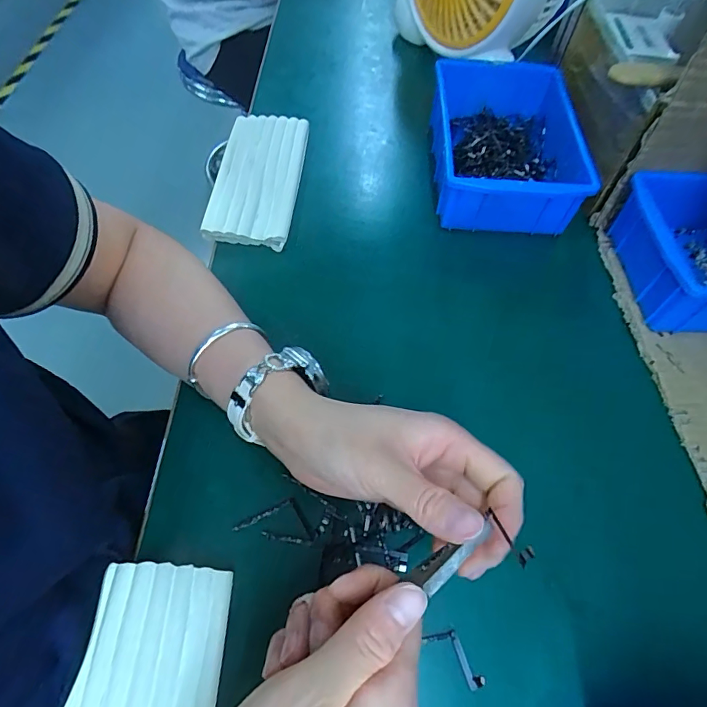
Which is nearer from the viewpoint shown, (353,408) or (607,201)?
(353,408)

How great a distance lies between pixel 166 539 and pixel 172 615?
1.77 inches

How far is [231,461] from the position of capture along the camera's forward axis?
0.322 metres

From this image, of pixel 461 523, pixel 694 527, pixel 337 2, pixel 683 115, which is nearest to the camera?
pixel 461 523

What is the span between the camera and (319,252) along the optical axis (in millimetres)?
432

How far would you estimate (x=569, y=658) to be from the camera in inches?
10.51

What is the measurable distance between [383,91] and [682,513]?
0.548 meters

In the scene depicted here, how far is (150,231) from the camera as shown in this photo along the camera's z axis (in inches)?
13.89

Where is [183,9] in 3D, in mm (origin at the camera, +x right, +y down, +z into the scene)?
(-371, -753, 995)

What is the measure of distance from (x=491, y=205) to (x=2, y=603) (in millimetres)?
419

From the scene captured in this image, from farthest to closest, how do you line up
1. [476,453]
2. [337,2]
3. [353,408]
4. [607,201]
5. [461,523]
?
[337,2]
[607,201]
[353,408]
[476,453]
[461,523]

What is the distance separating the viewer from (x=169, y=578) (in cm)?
26.8

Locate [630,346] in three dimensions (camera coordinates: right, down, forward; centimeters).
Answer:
(23.4, -0.6, 38.3)

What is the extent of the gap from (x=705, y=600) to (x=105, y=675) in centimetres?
35.7

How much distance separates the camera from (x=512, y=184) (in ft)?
1.259

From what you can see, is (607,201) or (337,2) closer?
(607,201)

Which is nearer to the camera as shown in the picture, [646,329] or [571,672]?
[571,672]

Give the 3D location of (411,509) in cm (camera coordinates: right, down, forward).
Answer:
(2.6, 7.1, 20.7)

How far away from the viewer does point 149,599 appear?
0.859 ft

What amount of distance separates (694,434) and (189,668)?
14.73 inches

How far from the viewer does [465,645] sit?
26.9 centimetres

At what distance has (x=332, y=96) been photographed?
0.560m

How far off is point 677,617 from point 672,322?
217 millimetres
